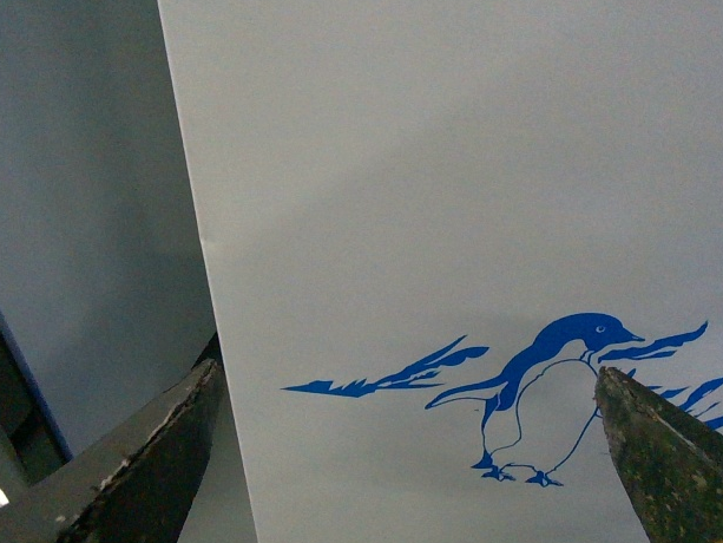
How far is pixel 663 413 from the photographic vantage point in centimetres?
8.1

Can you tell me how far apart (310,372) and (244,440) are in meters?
0.07

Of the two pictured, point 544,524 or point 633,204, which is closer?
point 633,204

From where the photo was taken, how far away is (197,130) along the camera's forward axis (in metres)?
0.19

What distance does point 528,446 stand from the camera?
262 millimetres

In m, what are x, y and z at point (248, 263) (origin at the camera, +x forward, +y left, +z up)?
(0.224, 0.053, 0.004)

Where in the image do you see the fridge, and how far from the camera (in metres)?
[461, 169], 0.190 metres

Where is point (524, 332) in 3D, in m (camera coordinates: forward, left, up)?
(0.224, -0.078, -0.029)

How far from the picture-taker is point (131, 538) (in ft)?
0.23

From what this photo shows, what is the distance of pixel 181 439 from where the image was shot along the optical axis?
81 millimetres

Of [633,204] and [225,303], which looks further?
[225,303]

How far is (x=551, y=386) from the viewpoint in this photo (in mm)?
238

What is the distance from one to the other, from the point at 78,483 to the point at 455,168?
164 mm

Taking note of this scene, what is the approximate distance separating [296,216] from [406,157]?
0.06 m

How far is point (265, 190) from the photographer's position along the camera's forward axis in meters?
0.20

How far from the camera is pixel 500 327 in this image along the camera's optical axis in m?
0.23

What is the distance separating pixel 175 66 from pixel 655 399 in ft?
0.61

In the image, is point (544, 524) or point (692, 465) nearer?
point (692, 465)
